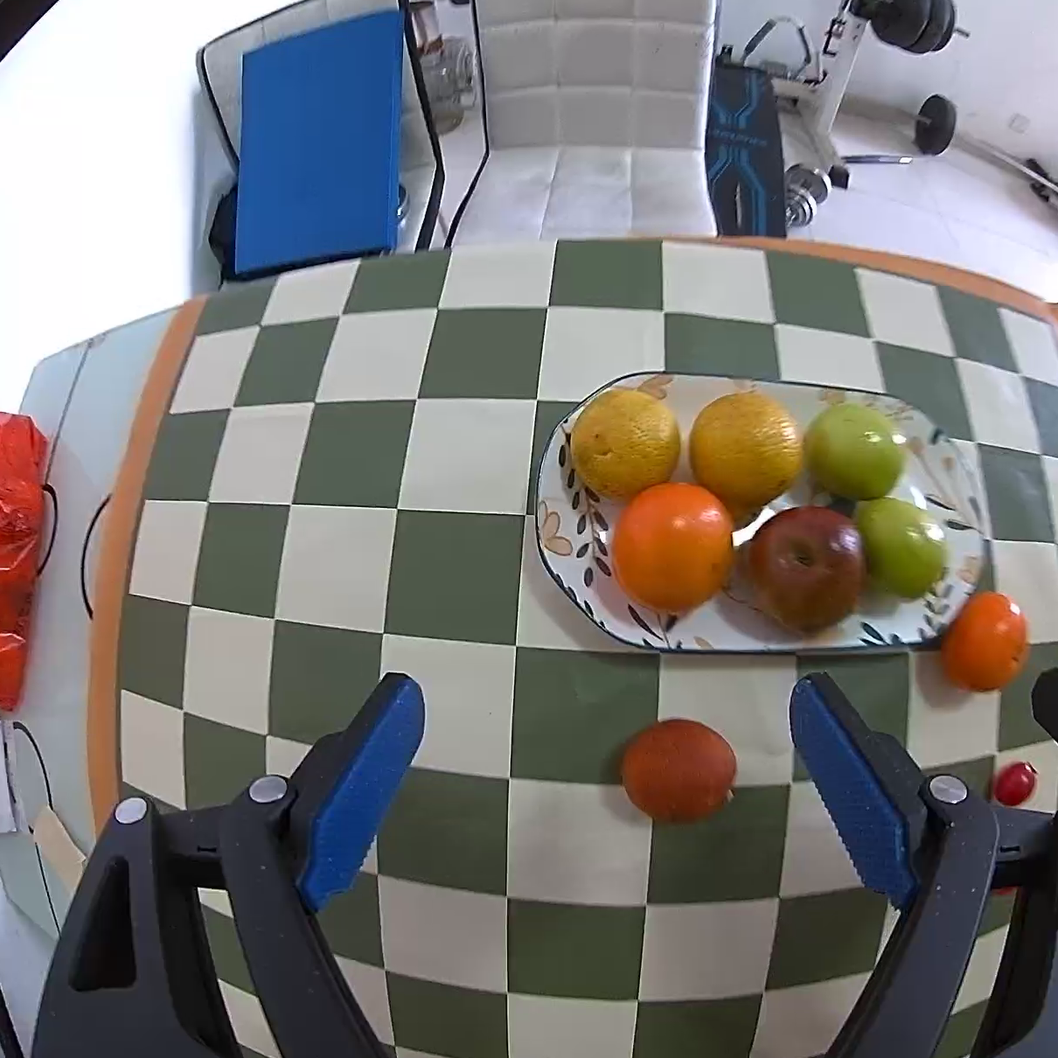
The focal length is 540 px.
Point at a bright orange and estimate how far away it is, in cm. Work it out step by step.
Pixel: (675, 553)
Edges: (672, 483), (672, 612)
Apparent span = 612 - 483 = 129 px
Real span ≈ 6.0 cm
Distance from the camera = focal length × real span / apparent span = 540 × 6.0 / 129 = 25.1 cm
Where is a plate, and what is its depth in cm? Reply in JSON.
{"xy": [573, 518], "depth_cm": 29.1}
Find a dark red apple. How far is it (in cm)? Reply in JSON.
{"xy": [806, 565], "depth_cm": 23.7}
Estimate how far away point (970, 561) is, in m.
0.276
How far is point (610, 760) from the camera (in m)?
0.272
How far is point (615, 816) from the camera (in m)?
0.264
